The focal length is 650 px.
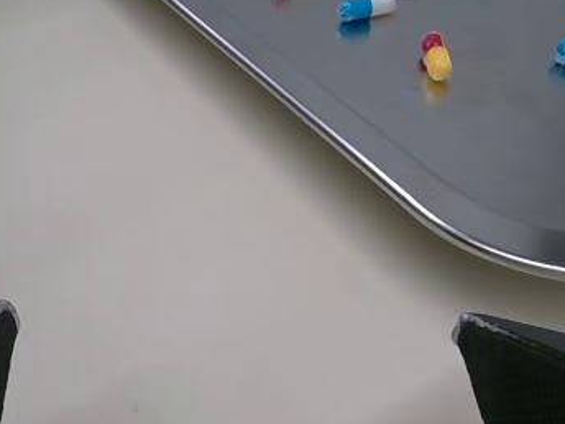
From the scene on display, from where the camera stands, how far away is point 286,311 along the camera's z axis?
155 millimetres

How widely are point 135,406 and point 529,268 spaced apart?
3.47 inches

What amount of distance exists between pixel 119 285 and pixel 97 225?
0.025 metres

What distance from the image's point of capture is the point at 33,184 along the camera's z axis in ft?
0.633

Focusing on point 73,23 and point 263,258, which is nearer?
point 263,258

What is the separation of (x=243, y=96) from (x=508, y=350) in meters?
0.149

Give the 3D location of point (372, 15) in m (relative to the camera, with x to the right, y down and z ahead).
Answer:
(0.032, -0.072, 0.252)

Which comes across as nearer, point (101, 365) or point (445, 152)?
point (101, 365)

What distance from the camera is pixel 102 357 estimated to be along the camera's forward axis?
0.146 meters

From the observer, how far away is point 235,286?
0.161m

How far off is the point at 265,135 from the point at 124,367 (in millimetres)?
91

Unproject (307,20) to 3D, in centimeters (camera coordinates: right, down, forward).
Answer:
(0.9, -7.2, 25.6)

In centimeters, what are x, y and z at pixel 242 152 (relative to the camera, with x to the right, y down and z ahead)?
(-1.3, -1.8, 20.0)

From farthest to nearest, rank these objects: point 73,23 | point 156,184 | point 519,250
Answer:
1. point 73,23
2. point 156,184
3. point 519,250

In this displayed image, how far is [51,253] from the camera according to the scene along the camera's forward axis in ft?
0.564

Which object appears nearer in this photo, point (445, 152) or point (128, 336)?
point (128, 336)

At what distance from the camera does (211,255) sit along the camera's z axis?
16.9cm

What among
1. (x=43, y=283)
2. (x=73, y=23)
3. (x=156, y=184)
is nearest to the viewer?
(x=43, y=283)

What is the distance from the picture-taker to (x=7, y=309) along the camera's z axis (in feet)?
0.314

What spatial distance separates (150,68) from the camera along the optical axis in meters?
0.237

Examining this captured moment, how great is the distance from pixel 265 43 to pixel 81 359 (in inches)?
4.45

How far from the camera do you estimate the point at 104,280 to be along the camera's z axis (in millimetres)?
164
